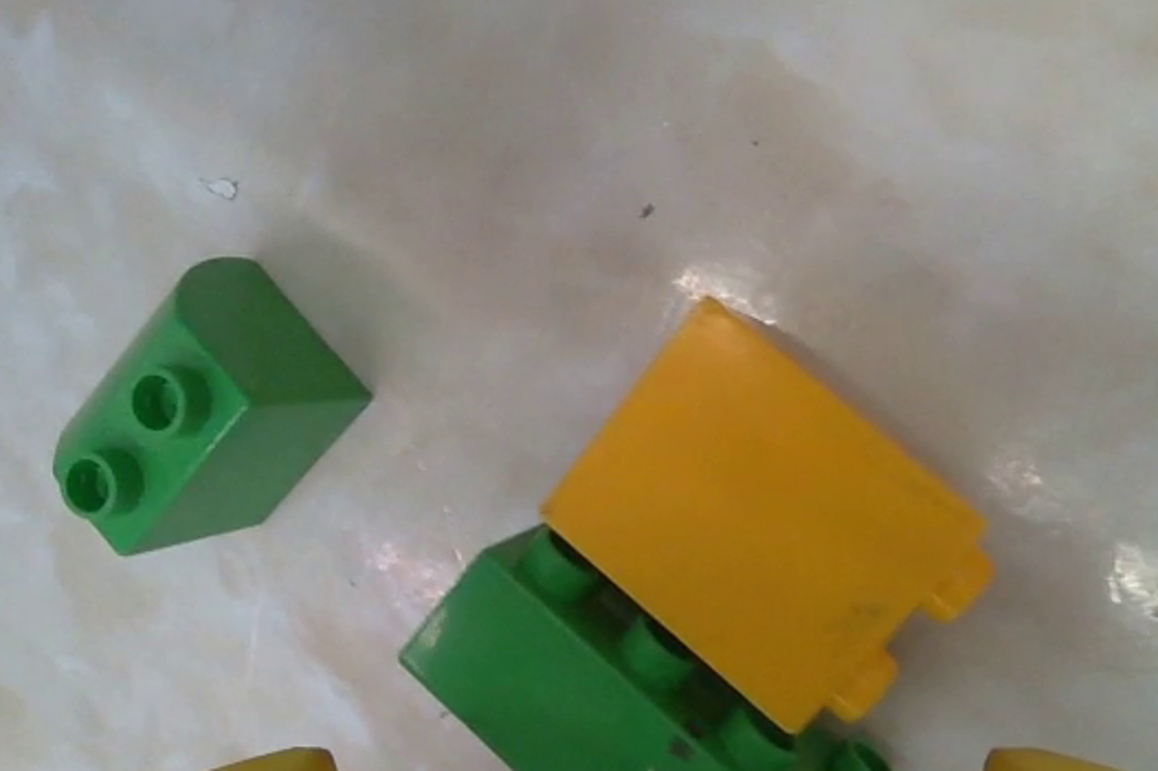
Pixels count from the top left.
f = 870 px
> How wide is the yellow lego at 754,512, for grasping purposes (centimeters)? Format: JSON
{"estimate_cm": 3.8}
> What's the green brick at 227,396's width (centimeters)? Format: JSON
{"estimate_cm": 4.3}
